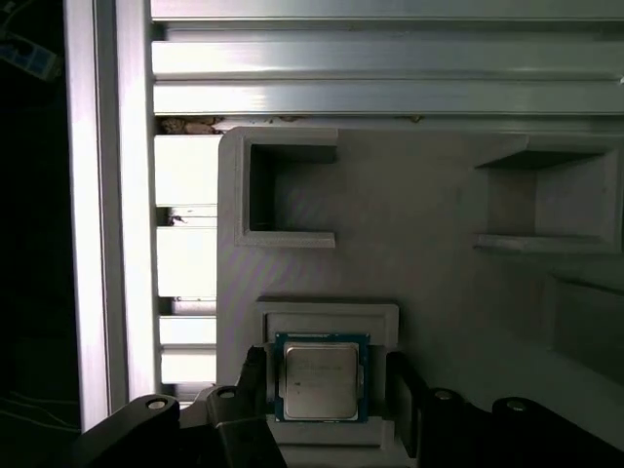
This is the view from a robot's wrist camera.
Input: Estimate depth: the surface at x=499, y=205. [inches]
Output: approx. 6.4 inches
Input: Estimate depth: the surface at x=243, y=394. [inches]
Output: approx. 4.4 inches
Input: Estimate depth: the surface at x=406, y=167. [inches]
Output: approx. 6.4 inches
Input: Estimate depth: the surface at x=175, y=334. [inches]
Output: approx. 6.9 inches
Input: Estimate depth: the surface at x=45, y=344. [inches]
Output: approx. 40.2 inches
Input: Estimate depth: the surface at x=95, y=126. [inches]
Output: approx. 6.6 inches
